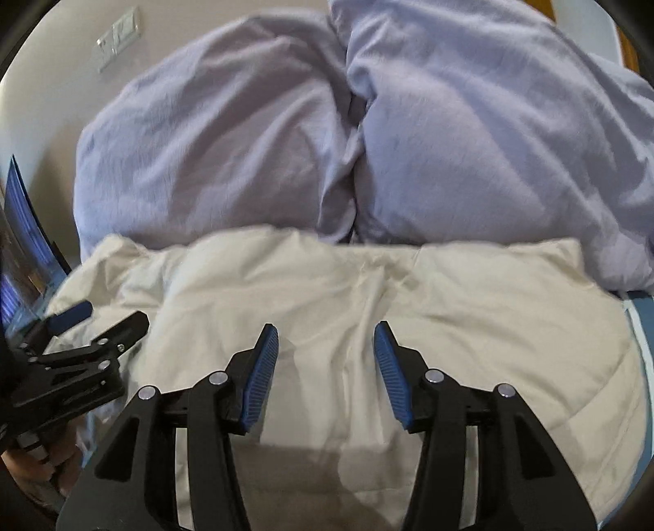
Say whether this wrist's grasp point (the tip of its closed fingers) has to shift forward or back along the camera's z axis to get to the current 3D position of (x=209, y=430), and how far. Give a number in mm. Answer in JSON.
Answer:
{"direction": "back", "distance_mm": 78}

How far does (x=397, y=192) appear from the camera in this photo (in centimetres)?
22.8

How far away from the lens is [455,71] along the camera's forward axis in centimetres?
15.1

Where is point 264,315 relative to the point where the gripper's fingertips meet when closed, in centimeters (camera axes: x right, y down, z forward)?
(-3.4, -1.1, 0.1)

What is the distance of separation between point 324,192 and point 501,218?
17.9 centimetres

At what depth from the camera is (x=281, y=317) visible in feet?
0.424

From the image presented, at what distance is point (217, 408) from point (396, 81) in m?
0.256

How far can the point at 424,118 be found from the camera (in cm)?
17.5

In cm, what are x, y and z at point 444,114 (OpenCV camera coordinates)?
(10.0, -13.0, 16.8)

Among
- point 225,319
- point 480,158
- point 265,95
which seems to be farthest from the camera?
point 265,95

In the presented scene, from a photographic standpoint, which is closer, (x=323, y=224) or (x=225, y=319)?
(x=225, y=319)

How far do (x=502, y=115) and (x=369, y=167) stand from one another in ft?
0.474

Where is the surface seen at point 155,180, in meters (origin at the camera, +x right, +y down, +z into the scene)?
(-0.213, -0.109, 0.248)

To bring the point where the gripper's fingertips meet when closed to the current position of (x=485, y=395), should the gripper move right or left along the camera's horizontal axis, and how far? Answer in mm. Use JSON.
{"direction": "right", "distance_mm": 52}

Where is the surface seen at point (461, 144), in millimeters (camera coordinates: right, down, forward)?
(113, -103, 170)

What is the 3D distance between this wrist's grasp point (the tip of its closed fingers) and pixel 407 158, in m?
0.166

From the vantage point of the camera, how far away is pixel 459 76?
151mm

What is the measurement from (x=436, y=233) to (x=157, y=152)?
1.095 ft

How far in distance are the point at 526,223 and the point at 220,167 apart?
313 millimetres

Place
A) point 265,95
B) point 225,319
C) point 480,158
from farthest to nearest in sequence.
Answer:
point 265,95 → point 480,158 → point 225,319

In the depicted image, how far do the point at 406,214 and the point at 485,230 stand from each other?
0.081m

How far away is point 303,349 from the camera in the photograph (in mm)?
119

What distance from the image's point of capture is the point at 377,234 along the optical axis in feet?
0.924

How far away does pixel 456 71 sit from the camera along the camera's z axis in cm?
15.1

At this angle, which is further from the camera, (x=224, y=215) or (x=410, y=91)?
(x=224, y=215)

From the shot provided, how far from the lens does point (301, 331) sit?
0.409ft

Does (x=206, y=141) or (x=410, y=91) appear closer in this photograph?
(x=410, y=91)
